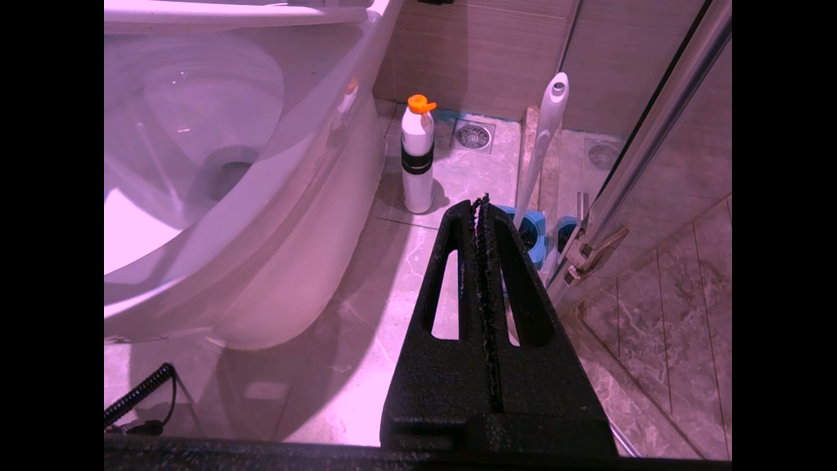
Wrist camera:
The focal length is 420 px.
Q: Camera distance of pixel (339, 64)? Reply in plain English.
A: Pixel (339, 64) is at a depth of 0.427 meters.
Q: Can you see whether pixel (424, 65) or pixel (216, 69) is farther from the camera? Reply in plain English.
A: Between pixel (424, 65) and pixel (216, 69), the object deeper in the scene is pixel (424, 65).
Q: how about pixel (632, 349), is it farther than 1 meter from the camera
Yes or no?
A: no
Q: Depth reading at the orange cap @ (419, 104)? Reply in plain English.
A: Seen from the camera, the orange cap @ (419, 104) lies at a depth of 0.609 meters.
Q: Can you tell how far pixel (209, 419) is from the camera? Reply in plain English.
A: Pixel (209, 419) is at a depth of 0.608 meters.
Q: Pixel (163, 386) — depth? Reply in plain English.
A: The z-distance from the camera to pixel (163, 386) is 0.629 meters.
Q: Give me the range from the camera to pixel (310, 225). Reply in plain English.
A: Relative to the camera, pixel (310, 225) sits at a depth of 0.564 meters.
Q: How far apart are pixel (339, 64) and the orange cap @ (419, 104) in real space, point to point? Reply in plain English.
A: The distance of pixel (339, 64) from the orange cap @ (419, 104) is about 0.200 meters.
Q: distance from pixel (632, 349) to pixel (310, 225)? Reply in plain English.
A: Between pixel (632, 349) and pixel (310, 225), the distance is 0.505 meters.
